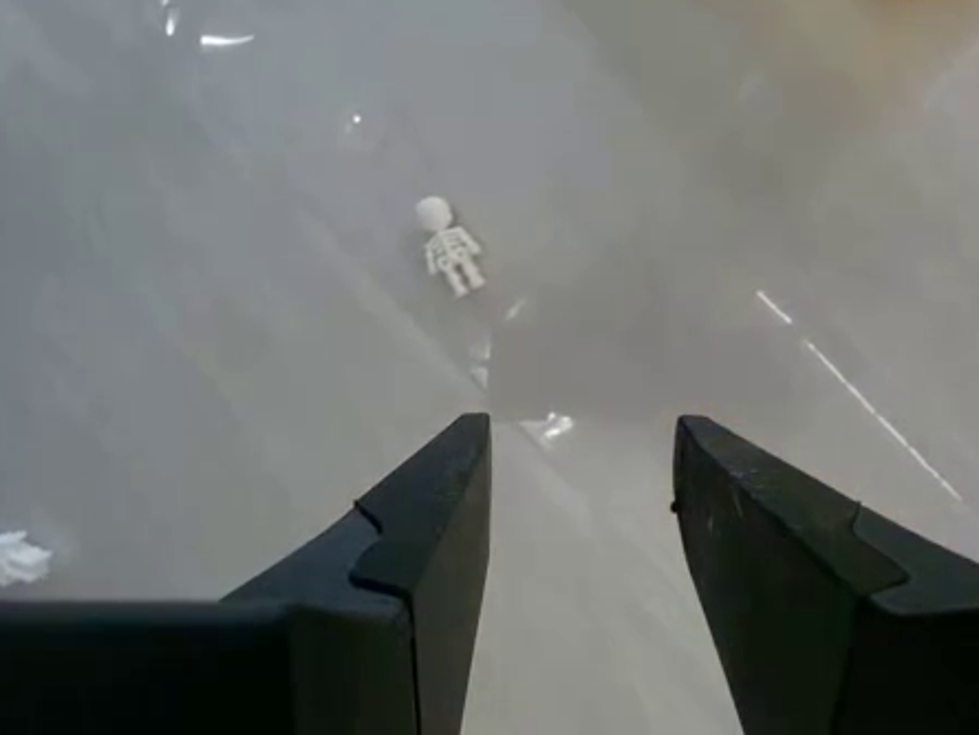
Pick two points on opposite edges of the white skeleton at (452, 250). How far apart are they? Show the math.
Physical size ≈ 3.4 cm
Edges: (443, 199), (461, 296)
Size in pixels = √((461 - 443)² + (296 - 199)²) = 99 px
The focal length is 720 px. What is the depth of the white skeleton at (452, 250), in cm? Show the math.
Depth = focal length × physical size / size in pixels = 720 × 3.4 / 99 = 24.7 cm
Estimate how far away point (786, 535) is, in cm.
7.3
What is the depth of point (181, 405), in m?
0.263
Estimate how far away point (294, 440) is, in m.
0.257
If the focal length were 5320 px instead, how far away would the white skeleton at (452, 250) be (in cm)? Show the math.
Depth = focal length × physical size / size in pixels = 5320 × 3.4 / 99 = 182.7 cm
